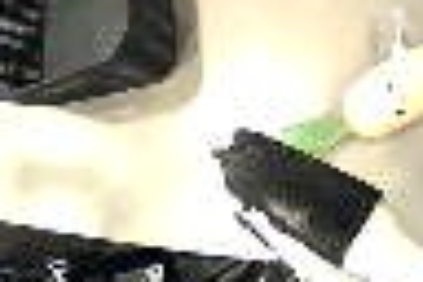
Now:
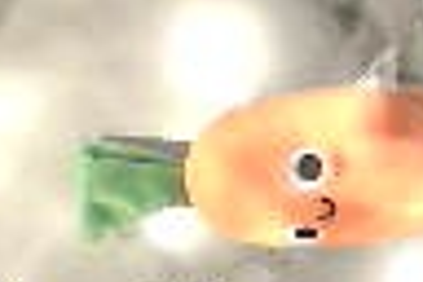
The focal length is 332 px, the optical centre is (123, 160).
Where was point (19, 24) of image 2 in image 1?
[211, 90]
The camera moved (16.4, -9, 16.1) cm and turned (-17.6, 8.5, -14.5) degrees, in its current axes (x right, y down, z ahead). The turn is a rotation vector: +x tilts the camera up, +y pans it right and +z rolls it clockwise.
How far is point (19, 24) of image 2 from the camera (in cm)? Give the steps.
Same point in image 1: (211, 90)
Lens distortion: too large to triangulate
Depth ≈ 22.6 cm
